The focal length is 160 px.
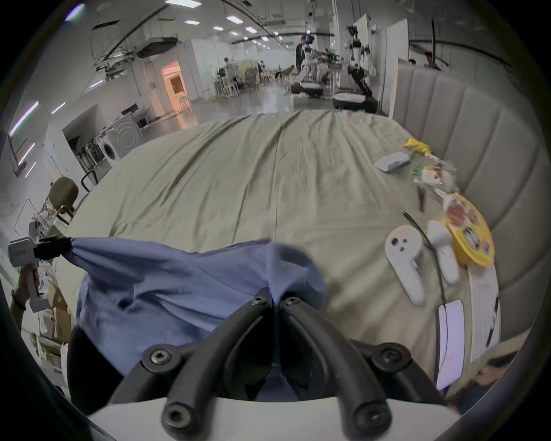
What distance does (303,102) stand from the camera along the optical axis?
8.315ft

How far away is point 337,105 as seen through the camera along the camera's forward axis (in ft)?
6.562

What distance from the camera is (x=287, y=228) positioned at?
29.3 centimetres

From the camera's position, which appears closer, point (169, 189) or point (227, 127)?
point (169, 189)

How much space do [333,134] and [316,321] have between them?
61.0 cm

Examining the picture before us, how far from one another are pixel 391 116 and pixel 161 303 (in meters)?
1.164

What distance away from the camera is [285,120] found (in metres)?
0.642

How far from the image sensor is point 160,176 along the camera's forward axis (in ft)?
1.575

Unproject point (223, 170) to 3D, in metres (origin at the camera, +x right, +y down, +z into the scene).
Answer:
(-0.148, -0.140, 0.432)

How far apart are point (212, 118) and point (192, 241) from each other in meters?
3.614

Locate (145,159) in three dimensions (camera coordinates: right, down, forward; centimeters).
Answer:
(-70.1, -33.1, 65.3)

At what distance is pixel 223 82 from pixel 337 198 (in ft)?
20.499

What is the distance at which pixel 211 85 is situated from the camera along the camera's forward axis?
4.496m

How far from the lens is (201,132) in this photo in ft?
2.341

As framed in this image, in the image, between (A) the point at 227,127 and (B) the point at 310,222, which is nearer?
(B) the point at 310,222

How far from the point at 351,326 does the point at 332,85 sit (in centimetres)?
459.7

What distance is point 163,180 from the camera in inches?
18.01

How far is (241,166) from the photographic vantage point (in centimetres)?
43.4

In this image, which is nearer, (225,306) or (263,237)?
(225,306)

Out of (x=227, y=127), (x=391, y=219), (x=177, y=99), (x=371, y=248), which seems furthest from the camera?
(x=177, y=99)

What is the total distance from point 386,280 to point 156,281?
1.214ft

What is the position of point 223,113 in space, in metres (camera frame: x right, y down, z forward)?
(-1.181, -2.410, 3.024)

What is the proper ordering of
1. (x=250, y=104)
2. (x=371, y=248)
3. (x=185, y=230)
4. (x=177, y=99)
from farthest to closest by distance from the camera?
1. (x=177, y=99)
2. (x=250, y=104)
3. (x=185, y=230)
4. (x=371, y=248)
